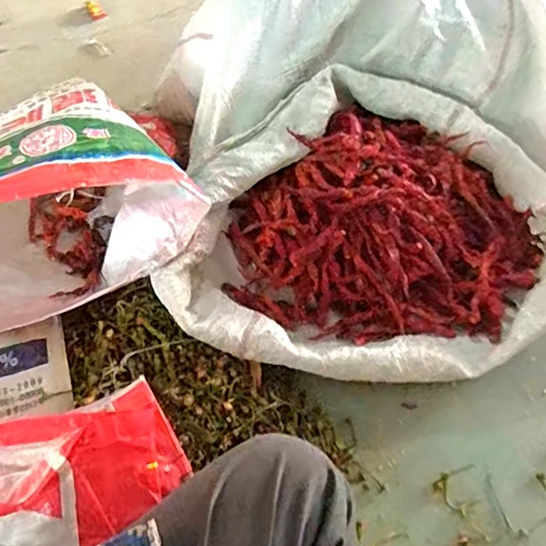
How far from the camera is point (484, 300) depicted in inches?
28.11

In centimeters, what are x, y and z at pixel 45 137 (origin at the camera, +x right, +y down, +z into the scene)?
(-29.2, -17.4, 65.7)

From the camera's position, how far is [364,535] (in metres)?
0.585

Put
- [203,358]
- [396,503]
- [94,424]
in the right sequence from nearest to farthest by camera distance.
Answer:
[94,424] < [396,503] < [203,358]

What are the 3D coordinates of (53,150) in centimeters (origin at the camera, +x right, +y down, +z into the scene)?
(-27.3, -15.2, 63.8)

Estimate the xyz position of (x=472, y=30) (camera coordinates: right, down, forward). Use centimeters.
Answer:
(29.0, -35.8, 81.3)

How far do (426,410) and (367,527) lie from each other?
154mm

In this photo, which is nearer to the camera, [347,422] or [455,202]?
[347,422]

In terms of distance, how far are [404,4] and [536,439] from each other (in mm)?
619

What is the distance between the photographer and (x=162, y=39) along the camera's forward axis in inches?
57.58

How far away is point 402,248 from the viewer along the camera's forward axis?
0.712 m

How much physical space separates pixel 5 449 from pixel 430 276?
54.2cm

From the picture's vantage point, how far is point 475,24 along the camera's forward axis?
0.814m

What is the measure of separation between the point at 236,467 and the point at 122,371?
233 millimetres

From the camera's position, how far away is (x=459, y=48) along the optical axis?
81.0 cm

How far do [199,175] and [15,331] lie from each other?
318 millimetres

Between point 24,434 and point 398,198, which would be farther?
point 398,198

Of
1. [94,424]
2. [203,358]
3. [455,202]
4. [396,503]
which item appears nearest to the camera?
[94,424]

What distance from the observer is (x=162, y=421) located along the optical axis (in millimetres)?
582

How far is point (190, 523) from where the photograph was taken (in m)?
0.446

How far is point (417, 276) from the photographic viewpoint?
2.357 feet

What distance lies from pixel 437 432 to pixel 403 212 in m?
0.267

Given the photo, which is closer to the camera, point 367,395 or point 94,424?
point 94,424
